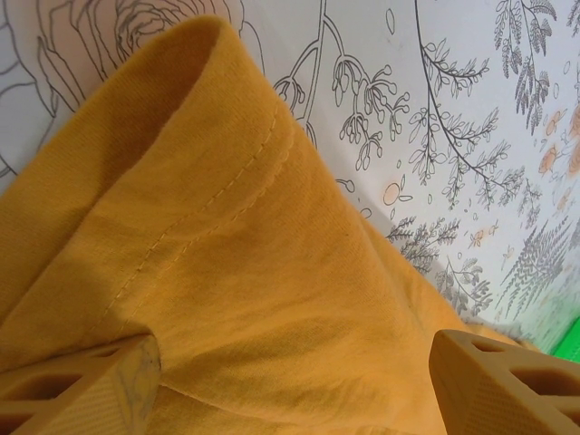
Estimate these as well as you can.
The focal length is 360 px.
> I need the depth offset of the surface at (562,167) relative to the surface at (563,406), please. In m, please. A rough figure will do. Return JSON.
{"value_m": 0.18}
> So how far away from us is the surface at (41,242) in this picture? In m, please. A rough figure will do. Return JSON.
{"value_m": 0.07}
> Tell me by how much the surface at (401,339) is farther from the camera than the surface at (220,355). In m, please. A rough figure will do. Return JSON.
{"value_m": 0.04}
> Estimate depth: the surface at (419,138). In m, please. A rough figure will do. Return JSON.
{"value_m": 0.13}
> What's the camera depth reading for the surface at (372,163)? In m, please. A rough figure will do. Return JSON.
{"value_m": 0.12}
